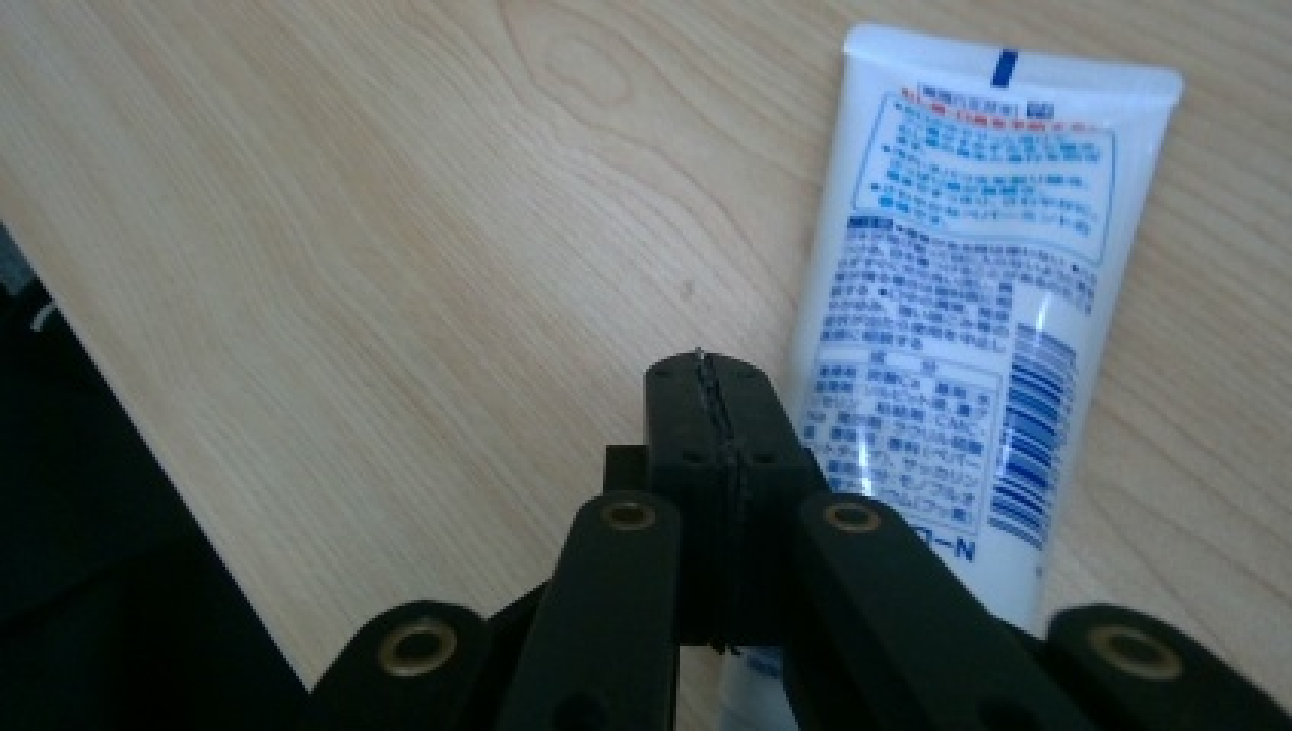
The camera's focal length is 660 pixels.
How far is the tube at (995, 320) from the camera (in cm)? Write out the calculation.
Physical size ≈ 4.7 cm
Opposite edges: (810, 269), (1098, 349)
Size in pixels = √((1098 − 810)² + (349 − 269)²) = 299 px
Distance from the camera = focal length × physical size ÷ size in pixels = 660 × 4.7 ÷ 299 = 10.4 cm
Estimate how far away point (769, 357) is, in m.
0.13
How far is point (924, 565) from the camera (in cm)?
6.3
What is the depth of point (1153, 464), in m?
0.12
